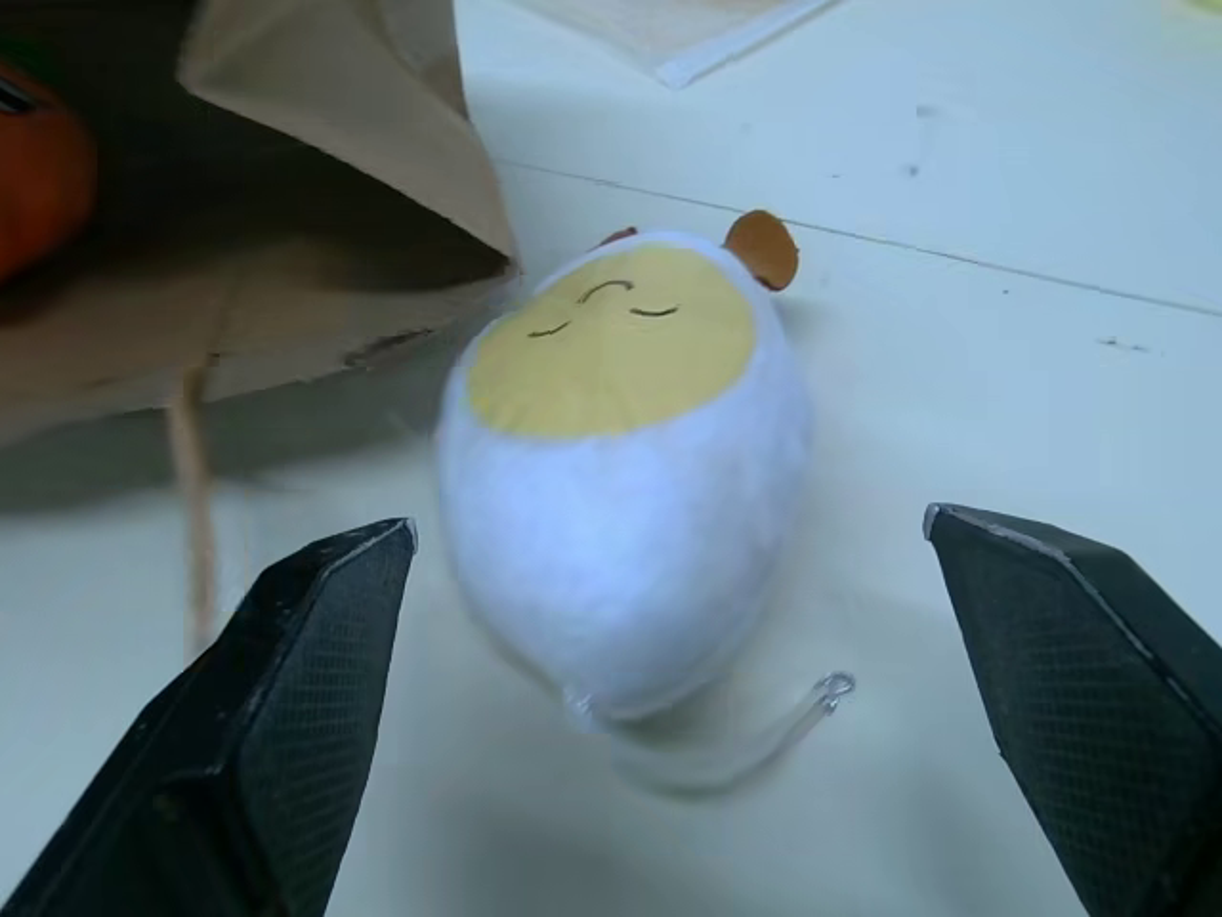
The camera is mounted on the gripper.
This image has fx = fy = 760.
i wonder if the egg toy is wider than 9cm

no

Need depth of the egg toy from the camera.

11.3cm

